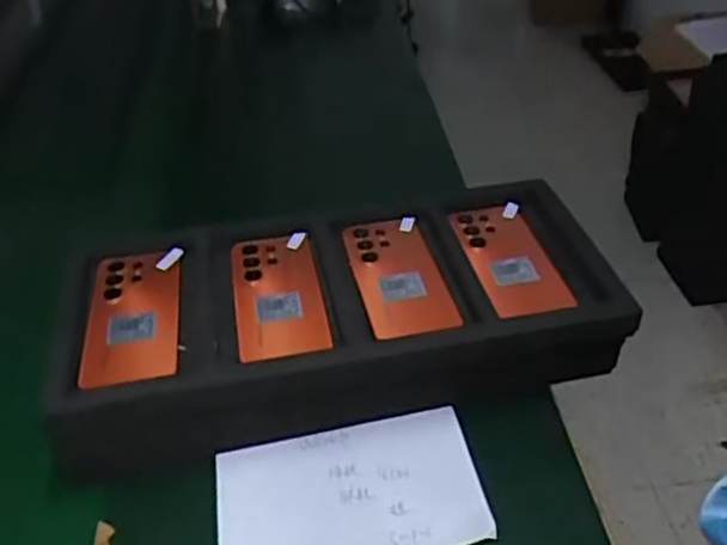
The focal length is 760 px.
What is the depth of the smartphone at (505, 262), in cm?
71.5
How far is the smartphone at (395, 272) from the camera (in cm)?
70.1
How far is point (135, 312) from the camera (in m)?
0.66
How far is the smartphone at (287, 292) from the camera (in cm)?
68.1
